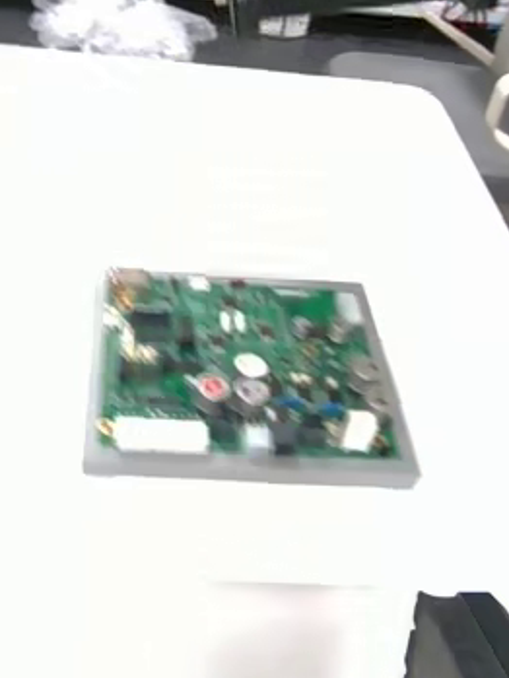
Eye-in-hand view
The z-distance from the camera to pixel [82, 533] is 547 millimeters.
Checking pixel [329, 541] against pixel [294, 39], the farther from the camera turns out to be pixel [294, 39].
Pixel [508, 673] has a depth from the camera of 94 millimeters.
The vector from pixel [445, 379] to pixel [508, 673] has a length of 650 millimeters.
